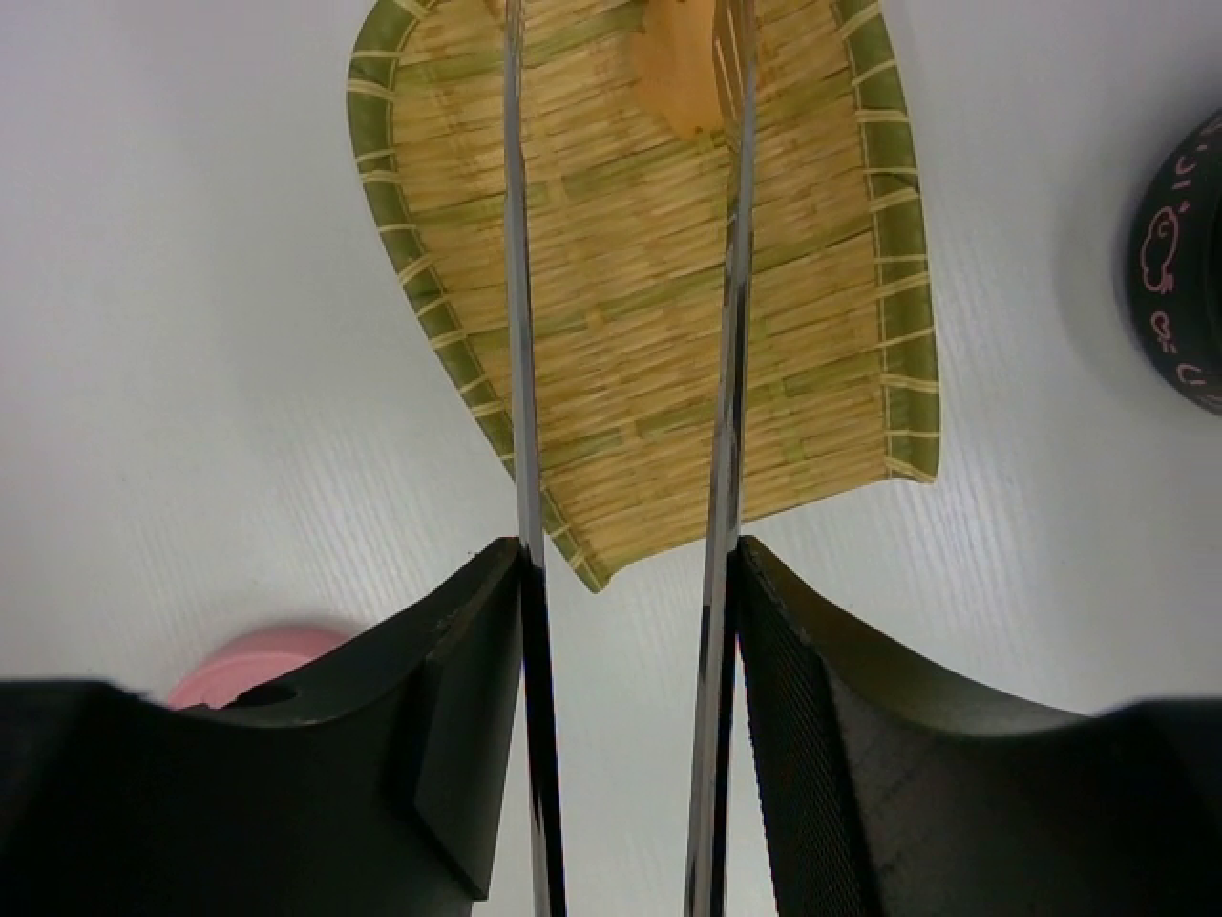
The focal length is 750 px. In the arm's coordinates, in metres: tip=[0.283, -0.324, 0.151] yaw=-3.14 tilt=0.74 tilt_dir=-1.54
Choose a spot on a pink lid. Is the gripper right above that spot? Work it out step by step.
Pink lid: pixel (260, 658)
Spot straight below the gripper: (637, 472)
Gap right in the picture ≈ -0.144 m
Gap up in the picture ≈ -0.074 m
Picture right, in the arm's axes = (cos(yaw), sin(yaw)) = (cos(-3.14), sin(-3.14)) = (-1.000, -0.002)
Picture up, in the arm's axes = (-sin(yaw), cos(yaw)) = (0.002, -1.000)
Move = gap right * picture right + gap up * picture up = -0.144 * (-1.000, -0.002) + (-0.074) * (0.002, -1.000) = (0.144, 0.074) m
Target = tip + move = (0.283, -0.324) + (0.144, 0.074) = (0.427, -0.250) m
Distance to move = sqrt(0.144^2 + 0.074^2) = 0.162 m
Lined up (within 0.02 m)? 0.162 >= 0.02, so no
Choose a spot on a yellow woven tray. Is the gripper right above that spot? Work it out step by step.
Yellow woven tray: pixel (625, 195)
Spot straight below the gripper: (637, 472)
Gap right in the picture ≈ -0.004 m
Gap up in the picture ≈ 0.096 m
Picture right, in the arm's axes = (cos(yaw), sin(yaw)) = (cos(-3.14), sin(-3.14)) = (-1.000, -0.002)
Picture up, in the arm's axes = (-sin(yaw), cos(yaw)) = (0.002, -1.000)
Move = gap right * picture right + gap up * picture up = -0.004 * (-1.000, -0.002) + 0.096 * (0.002, -1.000) = (0.004, -0.096) m
Target = tip + move = (0.283, -0.324) + (0.004, -0.096) = (0.287, -0.420) m
Distance to move = sqrt(0.004^2 + (-0.096)^2) = 0.096 m
Lined up (within 0.02 m)? 0.096 >= 0.02, so no
